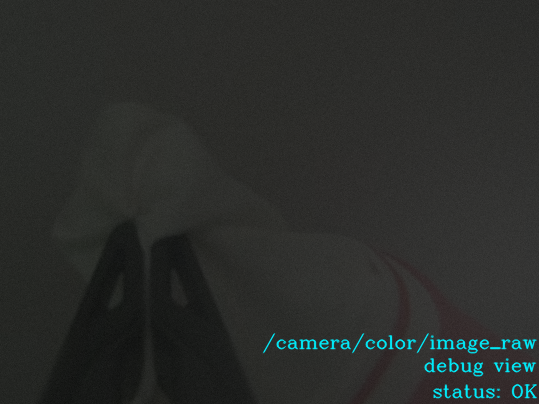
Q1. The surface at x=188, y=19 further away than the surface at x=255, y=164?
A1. No.

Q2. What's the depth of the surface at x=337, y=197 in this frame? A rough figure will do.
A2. 32 cm.

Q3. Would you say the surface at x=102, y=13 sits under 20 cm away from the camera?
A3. No.

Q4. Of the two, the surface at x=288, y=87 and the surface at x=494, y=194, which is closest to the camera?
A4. The surface at x=288, y=87.

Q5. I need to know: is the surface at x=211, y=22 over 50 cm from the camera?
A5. No.

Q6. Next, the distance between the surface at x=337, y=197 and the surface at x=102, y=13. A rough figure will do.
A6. 16 cm.

